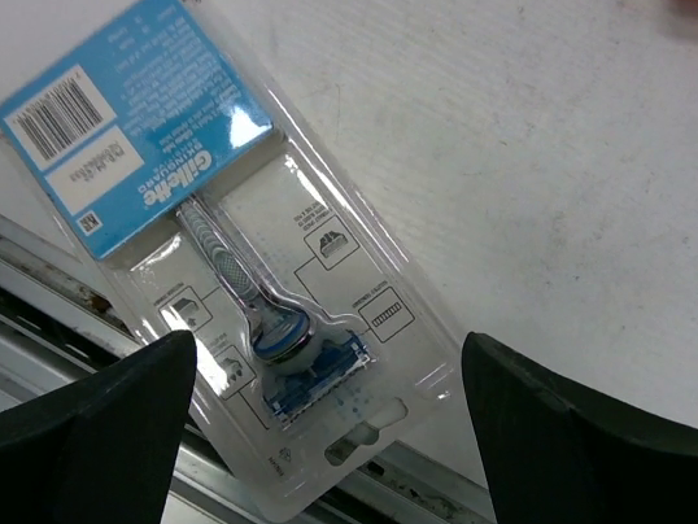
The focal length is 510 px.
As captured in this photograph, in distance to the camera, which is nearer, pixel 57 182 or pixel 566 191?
pixel 57 182

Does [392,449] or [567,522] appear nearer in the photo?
[567,522]

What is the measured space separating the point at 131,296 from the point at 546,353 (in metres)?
0.162

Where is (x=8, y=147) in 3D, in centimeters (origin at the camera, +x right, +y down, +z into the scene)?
(-13.8, -4.7, 20.1)

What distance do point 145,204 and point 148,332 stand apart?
52mm

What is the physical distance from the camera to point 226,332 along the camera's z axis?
0.196 metres

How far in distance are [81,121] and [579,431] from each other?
18.2cm

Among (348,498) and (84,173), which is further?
(348,498)

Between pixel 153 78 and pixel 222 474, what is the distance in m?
0.150

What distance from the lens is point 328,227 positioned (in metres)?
0.199

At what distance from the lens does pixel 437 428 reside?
195 mm

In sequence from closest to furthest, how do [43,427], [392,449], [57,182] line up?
[43,427]
[57,182]
[392,449]

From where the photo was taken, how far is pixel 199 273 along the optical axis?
198 millimetres

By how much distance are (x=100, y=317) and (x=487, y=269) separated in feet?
0.514

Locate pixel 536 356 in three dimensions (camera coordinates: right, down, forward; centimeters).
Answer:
(7.1, 3.6, 19.6)

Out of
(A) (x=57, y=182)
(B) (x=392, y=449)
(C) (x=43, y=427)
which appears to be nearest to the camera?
(C) (x=43, y=427)

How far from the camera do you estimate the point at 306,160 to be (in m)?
0.201

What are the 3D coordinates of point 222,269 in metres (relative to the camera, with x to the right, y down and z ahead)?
(-0.045, 0.003, 0.180)

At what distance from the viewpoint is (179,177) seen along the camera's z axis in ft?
0.586

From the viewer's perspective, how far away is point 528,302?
0.649ft

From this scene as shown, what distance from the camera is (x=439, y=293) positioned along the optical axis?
0.198m

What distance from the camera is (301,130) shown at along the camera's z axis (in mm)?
201

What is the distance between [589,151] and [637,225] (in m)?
0.034
